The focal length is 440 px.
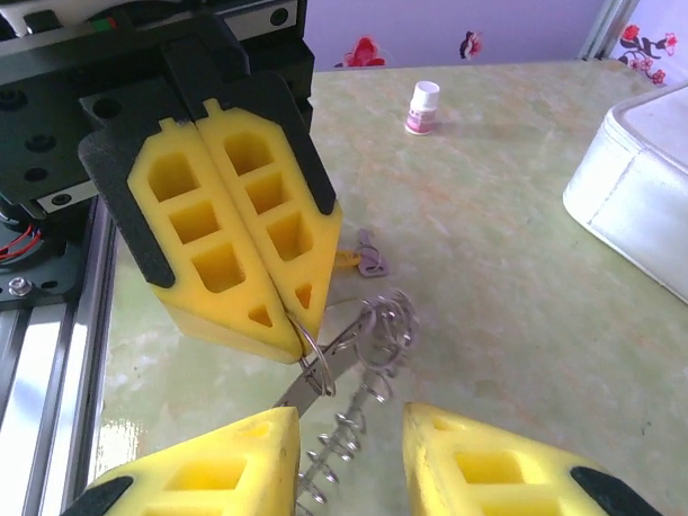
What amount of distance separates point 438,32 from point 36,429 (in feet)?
2.261

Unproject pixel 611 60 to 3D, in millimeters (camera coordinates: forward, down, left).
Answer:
(675, -309, -418)

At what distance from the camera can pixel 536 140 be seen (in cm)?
50.1

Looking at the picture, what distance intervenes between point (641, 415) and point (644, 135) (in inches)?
8.47

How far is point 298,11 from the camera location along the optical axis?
135mm

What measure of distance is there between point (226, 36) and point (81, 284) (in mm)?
275

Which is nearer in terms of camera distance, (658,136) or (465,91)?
(658,136)

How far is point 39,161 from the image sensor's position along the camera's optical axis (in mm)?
116

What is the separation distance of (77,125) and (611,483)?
0.443ft

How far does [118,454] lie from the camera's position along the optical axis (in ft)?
0.811

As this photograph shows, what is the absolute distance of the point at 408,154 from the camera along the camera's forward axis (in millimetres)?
461

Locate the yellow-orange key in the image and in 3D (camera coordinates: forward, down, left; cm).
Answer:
(355,258), at (35.5, 0.0, -0.9)

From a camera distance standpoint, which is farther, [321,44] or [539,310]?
[321,44]

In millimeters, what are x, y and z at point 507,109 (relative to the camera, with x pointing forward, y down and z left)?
(542, -184, -203)

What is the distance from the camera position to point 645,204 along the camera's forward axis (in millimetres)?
348

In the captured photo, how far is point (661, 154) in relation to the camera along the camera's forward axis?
1.096 ft

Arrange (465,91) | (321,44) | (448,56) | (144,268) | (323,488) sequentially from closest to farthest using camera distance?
(144,268), (323,488), (465,91), (321,44), (448,56)

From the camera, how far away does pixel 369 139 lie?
475 millimetres
